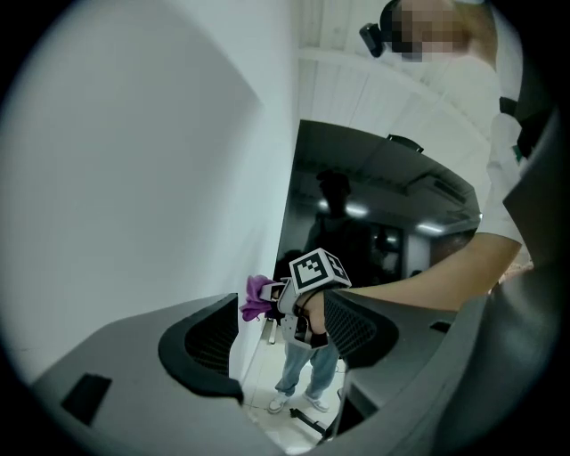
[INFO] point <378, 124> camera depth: 1301 millimetres
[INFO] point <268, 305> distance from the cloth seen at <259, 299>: 24 millimetres
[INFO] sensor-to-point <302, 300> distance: 200 millimetres
